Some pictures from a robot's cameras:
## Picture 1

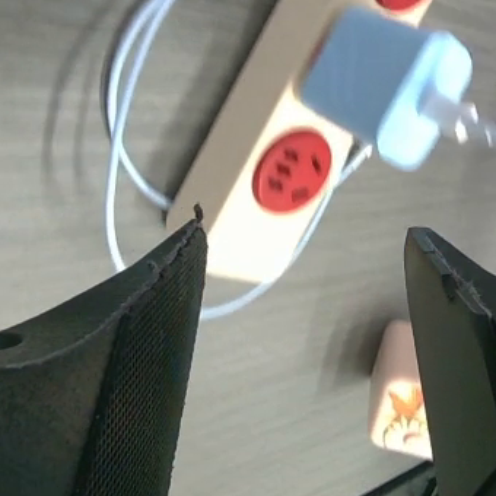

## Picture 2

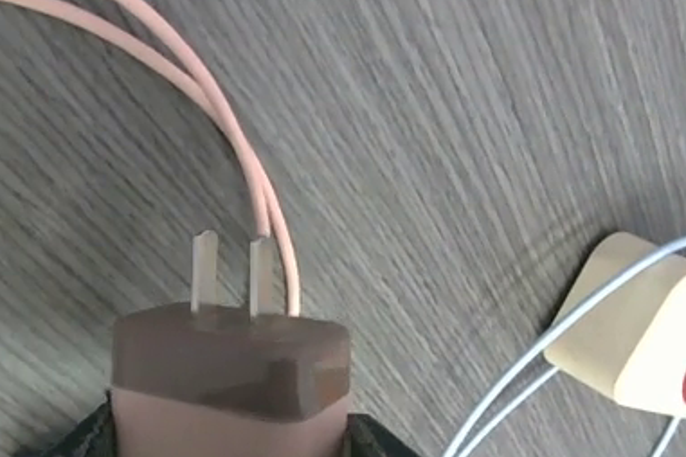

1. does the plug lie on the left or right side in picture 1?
right
